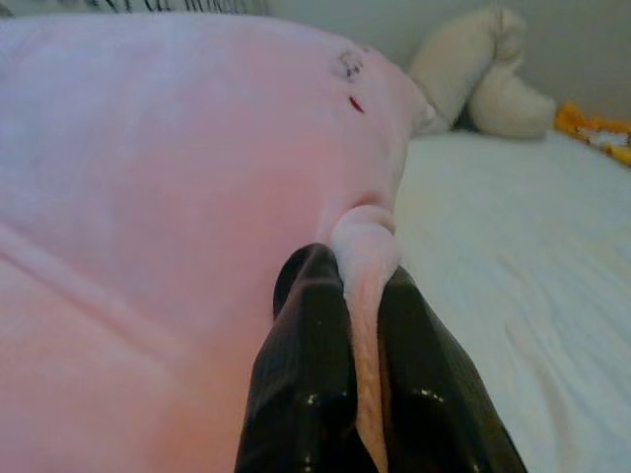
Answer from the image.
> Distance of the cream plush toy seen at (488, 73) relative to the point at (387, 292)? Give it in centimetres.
roughly 108.2 cm
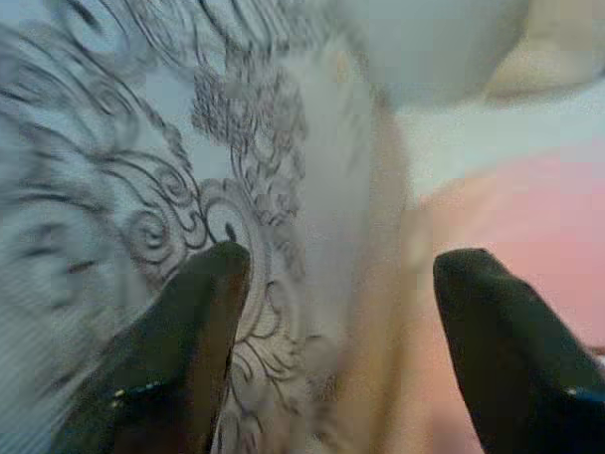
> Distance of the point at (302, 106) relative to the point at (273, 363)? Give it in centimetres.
roughly 17.1 cm
